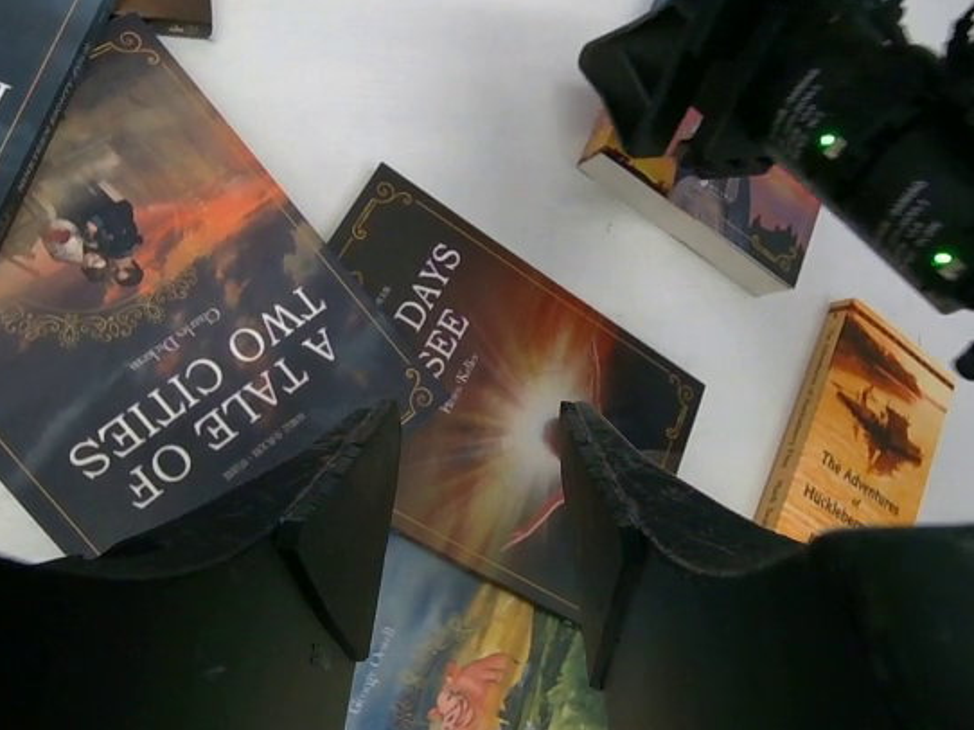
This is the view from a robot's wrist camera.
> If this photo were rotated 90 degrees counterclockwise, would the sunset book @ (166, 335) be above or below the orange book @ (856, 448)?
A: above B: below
B
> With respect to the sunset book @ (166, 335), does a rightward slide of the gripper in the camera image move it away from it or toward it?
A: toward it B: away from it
B
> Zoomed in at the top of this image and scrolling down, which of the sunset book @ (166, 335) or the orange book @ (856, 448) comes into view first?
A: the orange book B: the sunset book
B
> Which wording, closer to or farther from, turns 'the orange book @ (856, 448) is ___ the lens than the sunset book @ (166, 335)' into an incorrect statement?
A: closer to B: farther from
A
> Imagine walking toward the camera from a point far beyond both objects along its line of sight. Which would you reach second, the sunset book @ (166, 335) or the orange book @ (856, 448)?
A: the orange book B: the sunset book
B
